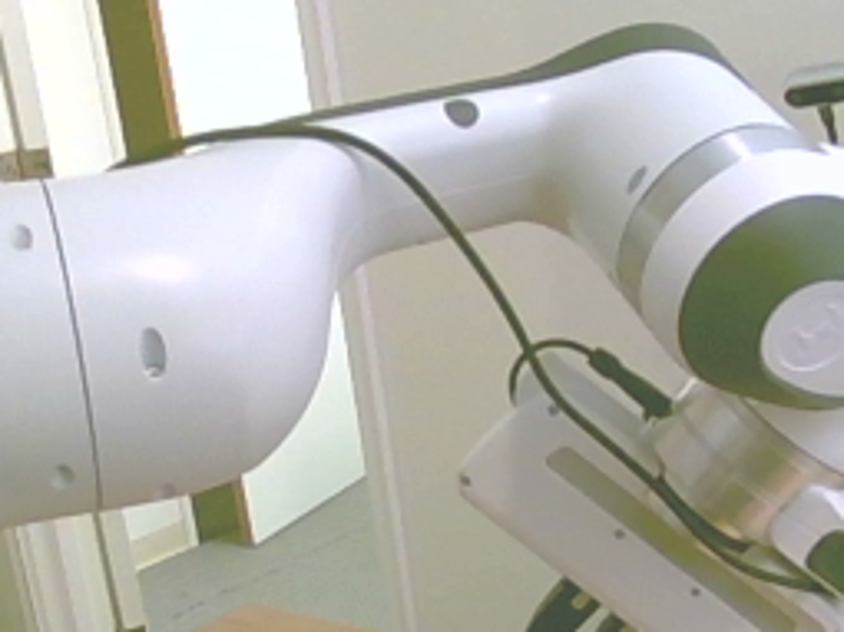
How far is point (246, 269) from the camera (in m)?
0.387
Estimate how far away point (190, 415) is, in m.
0.384
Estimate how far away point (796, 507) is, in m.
0.554
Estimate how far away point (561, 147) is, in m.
0.530
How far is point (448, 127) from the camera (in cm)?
50.4
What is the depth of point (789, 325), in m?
0.465
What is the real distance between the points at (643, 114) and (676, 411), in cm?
13.6
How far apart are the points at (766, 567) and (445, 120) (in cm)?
24.1
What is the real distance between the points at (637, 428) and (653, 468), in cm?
2.0
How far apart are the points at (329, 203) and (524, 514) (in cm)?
21.3
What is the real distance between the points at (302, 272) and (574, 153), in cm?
16.8
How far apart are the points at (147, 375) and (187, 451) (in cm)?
3.0
